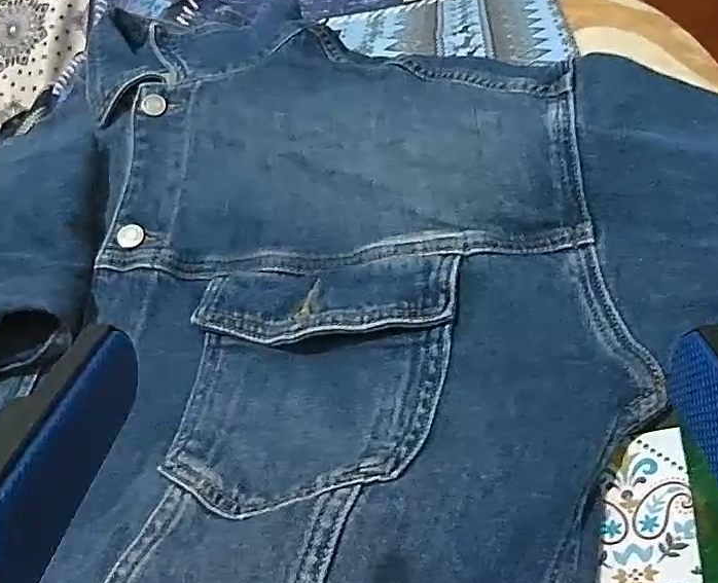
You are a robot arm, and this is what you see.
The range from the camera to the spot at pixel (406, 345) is 27 cm.
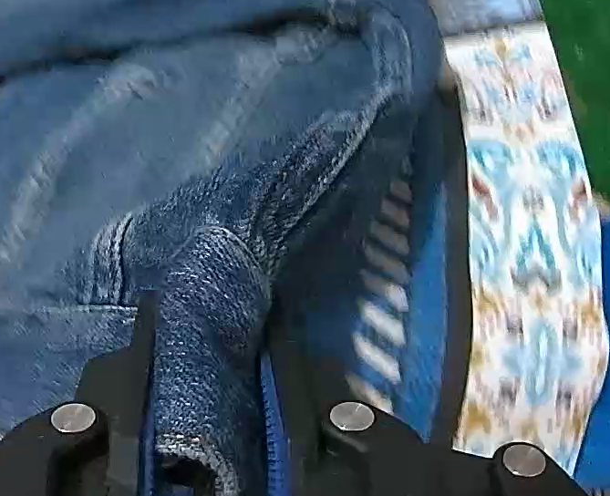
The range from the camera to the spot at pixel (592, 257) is 16 cm.
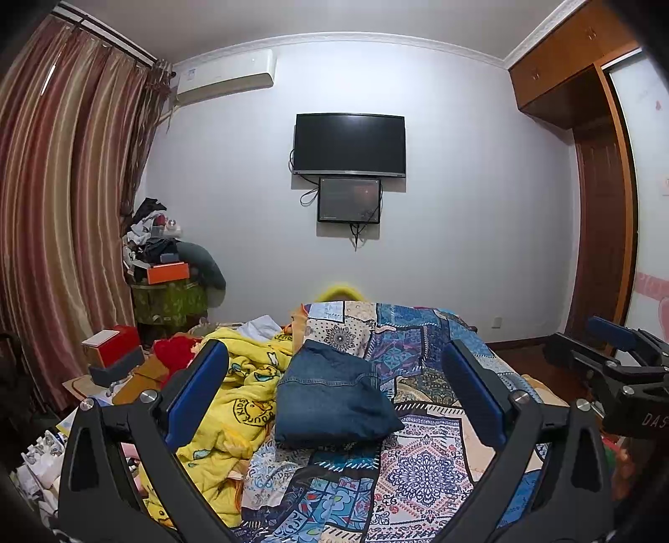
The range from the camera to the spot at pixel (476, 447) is 36 cm.
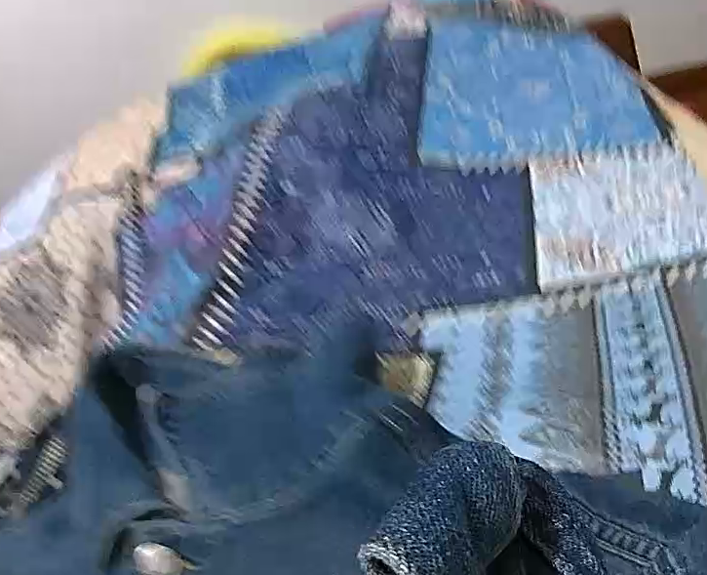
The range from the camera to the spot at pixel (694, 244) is 28 cm.
